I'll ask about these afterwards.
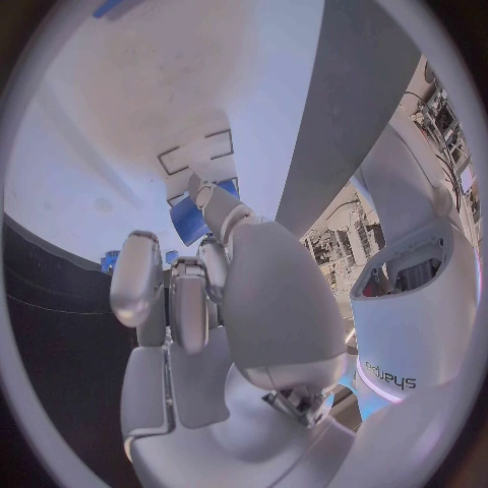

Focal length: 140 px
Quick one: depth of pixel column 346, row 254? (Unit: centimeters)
226.9 cm.
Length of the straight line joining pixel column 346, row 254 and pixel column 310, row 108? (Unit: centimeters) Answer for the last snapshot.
306.6 cm.
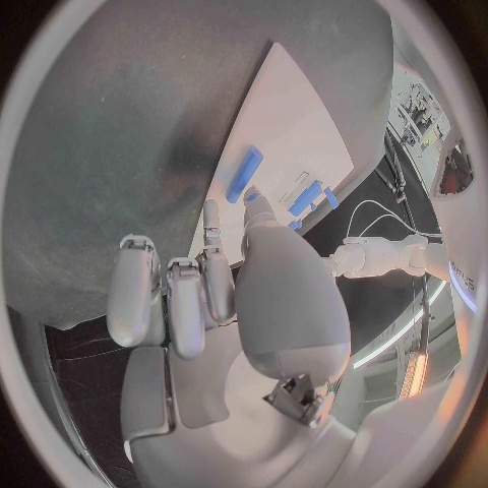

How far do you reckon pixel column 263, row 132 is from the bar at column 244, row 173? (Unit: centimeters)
3.5 cm.
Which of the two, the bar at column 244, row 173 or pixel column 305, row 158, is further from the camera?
Pixel column 305, row 158.
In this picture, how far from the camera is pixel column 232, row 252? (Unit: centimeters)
32.7 cm.
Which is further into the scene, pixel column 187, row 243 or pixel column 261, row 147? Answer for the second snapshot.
Pixel column 187, row 243.
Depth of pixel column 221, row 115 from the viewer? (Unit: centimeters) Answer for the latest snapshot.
8.0 cm.
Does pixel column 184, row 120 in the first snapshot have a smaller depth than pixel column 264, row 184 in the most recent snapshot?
Yes.
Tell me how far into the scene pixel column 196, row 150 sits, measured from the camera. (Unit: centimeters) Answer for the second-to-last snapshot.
8.9 cm.
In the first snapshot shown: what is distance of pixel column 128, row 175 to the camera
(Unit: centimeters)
9.2 cm.
